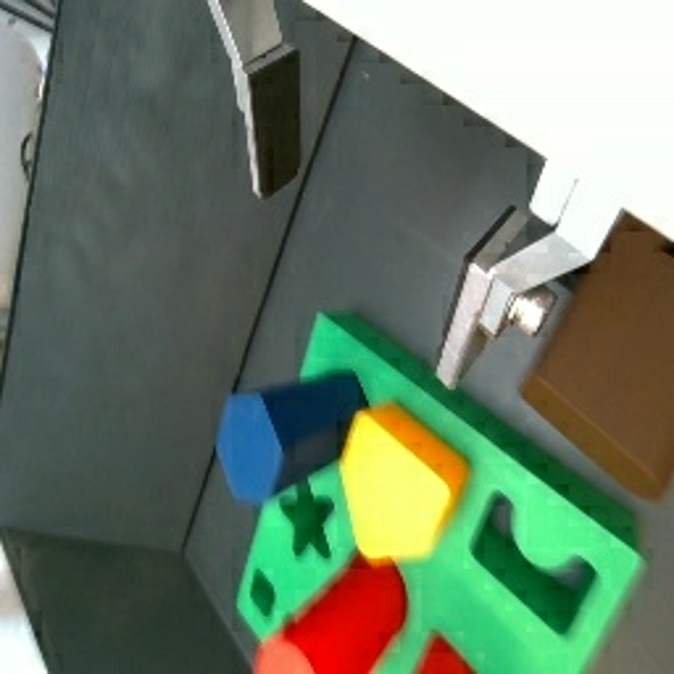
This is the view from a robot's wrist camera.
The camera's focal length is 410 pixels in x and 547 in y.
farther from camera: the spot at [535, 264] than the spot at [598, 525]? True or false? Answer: False.
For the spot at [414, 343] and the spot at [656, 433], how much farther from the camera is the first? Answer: 6.6 in.
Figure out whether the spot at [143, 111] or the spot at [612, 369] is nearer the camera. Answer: The spot at [612, 369].
